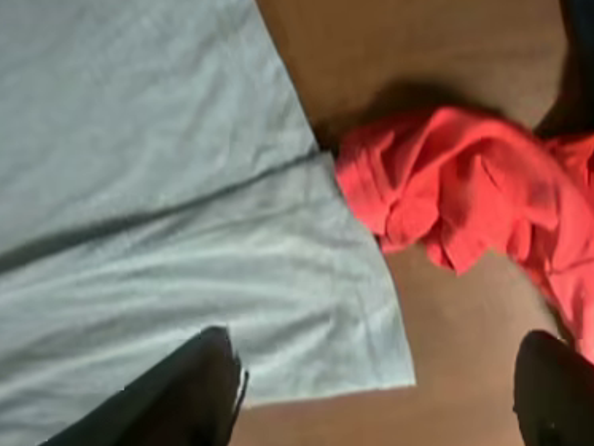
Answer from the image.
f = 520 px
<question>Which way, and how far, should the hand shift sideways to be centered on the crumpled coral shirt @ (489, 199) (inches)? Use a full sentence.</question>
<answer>With respect to the gripper tips, the lateral displacement of the crumpled coral shirt @ (489, 199) is 2.2 inches to the right.</answer>
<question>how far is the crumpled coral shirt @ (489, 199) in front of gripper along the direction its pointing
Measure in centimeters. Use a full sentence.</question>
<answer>Looking down the gripper's axis, the fingertips are behind the crumpled coral shirt @ (489, 199) by 15.2 centimeters.</answer>
